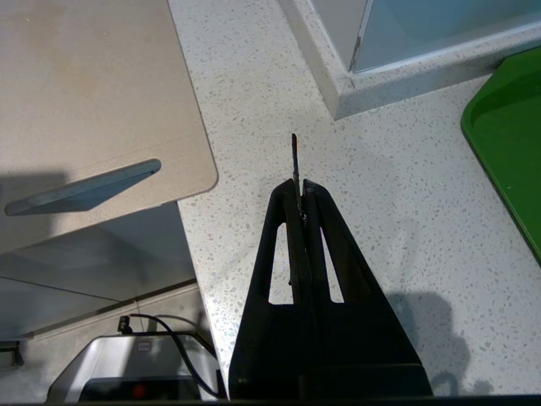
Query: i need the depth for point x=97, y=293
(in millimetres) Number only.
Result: 790
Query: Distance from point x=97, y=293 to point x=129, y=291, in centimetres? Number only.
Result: 7.5
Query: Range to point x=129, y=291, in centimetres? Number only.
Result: 84.5
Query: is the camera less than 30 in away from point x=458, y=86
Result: yep
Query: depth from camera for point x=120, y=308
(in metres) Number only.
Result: 1.077
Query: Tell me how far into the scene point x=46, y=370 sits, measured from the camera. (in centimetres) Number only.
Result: 102.5
